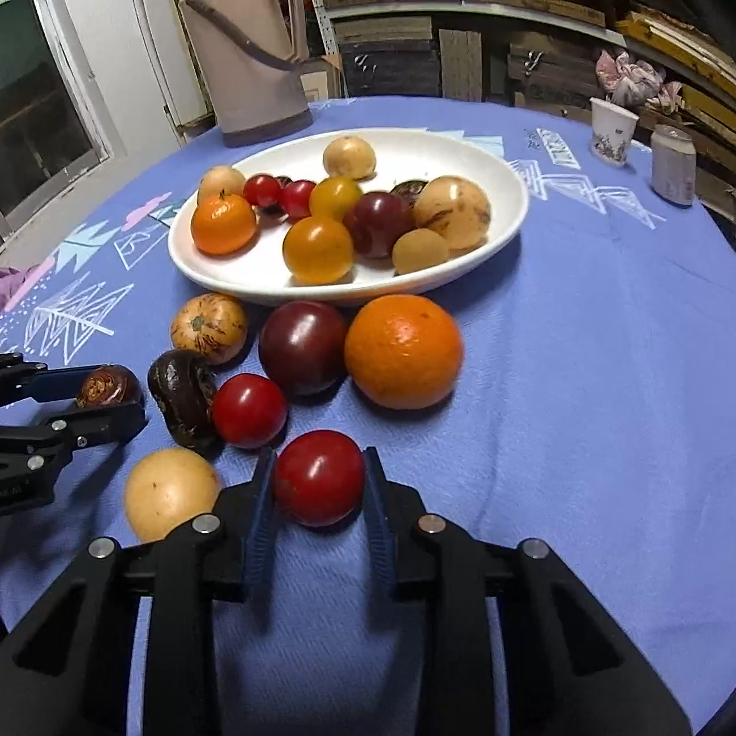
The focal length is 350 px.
Counting pixel rows from the top of the image, which of the orange near 402,346 or the red tomato near 320,474 has the lower row index?
=> the orange
The white plate near 254,274 should sit in the middle of the final image. Trimming is not allowed, only adding canvas: which side, left or right?
=> left
